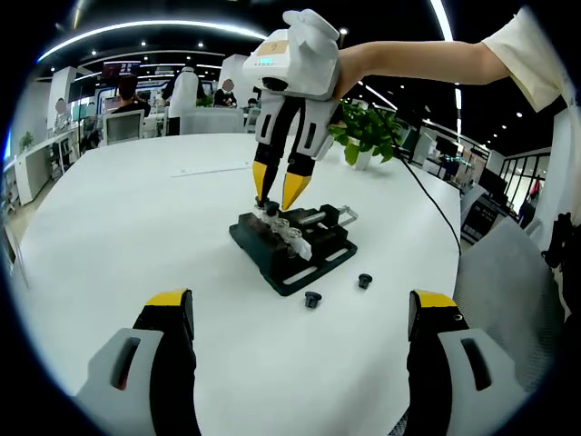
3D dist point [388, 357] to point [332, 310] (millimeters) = 85
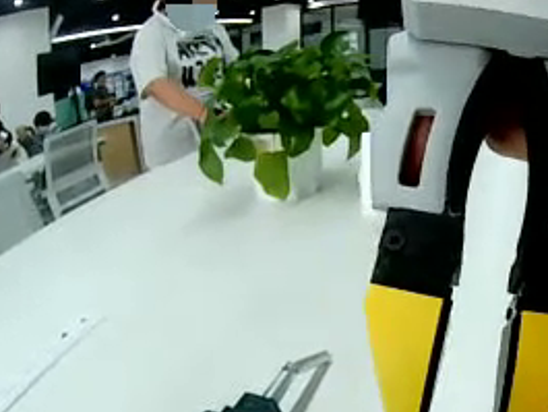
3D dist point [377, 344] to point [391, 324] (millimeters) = 7
